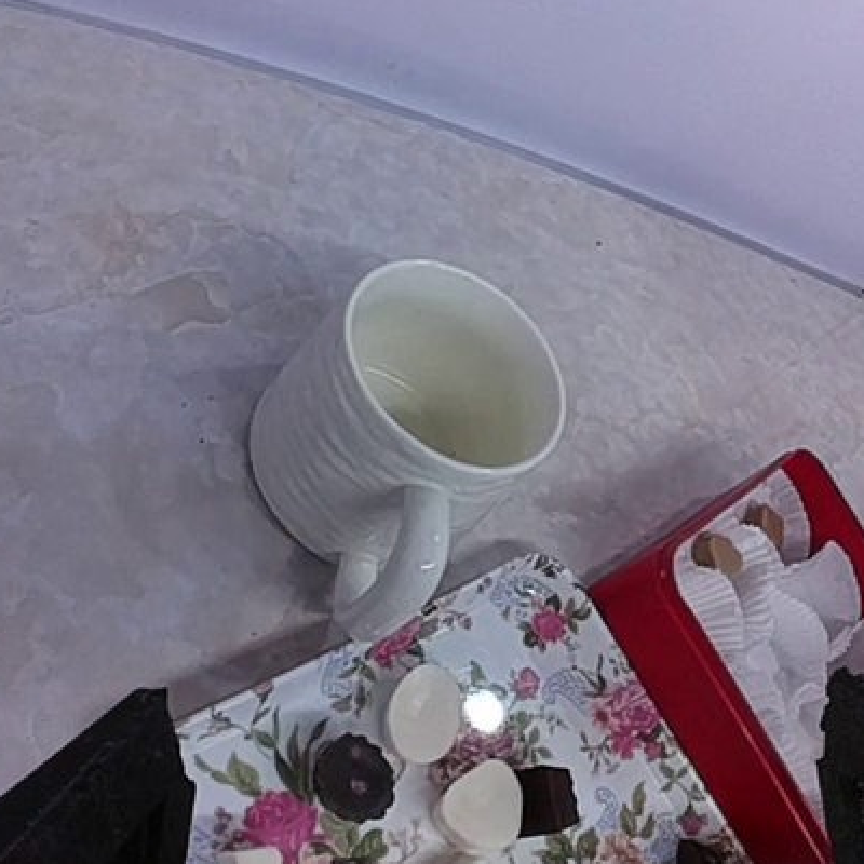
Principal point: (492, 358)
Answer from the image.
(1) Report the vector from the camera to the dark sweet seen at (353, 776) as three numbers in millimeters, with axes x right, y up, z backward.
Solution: (-45, -135, -218)
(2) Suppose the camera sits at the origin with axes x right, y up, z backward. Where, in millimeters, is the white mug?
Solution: (-30, -18, -319)
